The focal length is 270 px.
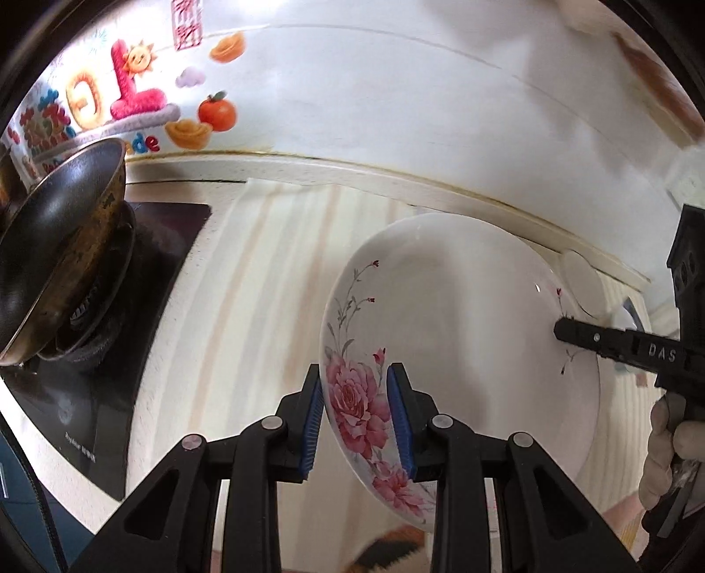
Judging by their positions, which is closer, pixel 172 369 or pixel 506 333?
pixel 506 333

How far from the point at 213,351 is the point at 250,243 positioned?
0.14 meters

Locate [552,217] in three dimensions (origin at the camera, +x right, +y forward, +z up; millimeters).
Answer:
(343, 357, 140)

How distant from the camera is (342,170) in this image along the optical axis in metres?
0.35

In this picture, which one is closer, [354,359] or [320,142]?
[354,359]

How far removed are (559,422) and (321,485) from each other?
0.683 ft

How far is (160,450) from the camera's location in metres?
0.19

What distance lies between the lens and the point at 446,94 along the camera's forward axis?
232 millimetres

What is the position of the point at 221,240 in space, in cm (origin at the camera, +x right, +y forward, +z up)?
(-16.7, 31.0, 7.4)

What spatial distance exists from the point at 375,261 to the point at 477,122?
0.858ft

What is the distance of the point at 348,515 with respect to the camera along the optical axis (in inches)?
7.70

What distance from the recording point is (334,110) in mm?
274

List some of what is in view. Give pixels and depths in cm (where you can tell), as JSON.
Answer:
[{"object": "wok", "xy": [57, 238]}, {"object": "floral plate", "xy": [463, 318], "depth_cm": 17.0}, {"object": "striped counter", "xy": [264, 282], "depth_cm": 29.2}]

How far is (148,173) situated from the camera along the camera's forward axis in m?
0.34

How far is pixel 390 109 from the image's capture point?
26.5 cm

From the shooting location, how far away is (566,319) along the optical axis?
0.514 ft

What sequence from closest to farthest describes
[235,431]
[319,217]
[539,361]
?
[539,361]
[235,431]
[319,217]

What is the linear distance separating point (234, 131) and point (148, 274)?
228 millimetres
